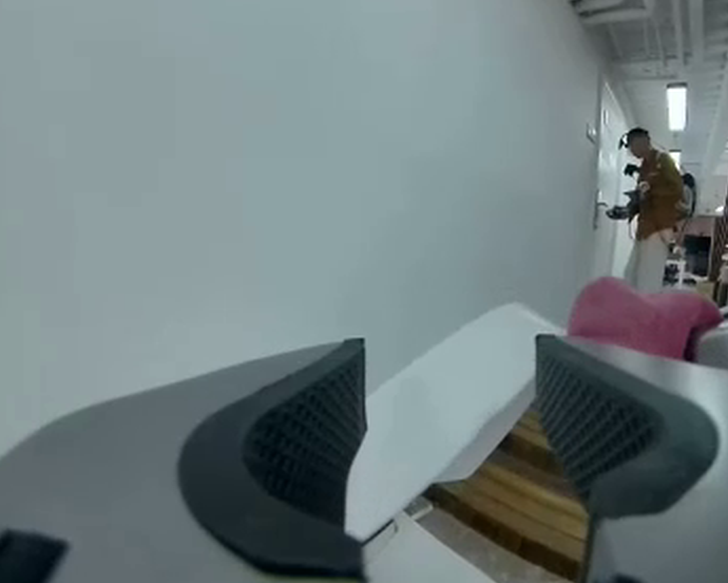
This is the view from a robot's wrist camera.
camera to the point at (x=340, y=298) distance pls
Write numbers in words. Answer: seventy-four centimetres
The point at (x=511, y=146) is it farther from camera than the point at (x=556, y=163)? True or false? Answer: false
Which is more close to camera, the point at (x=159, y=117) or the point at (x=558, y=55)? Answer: the point at (x=159, y=117)
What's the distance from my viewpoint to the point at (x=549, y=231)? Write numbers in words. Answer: one hundred thirty-seven centimetres
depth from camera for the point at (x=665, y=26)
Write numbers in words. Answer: one hundred one centimetres
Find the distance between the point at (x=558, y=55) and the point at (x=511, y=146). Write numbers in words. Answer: seventy-seven centimetres
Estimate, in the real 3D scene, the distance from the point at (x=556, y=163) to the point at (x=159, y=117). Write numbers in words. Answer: one hundred fifty-eight centimetres
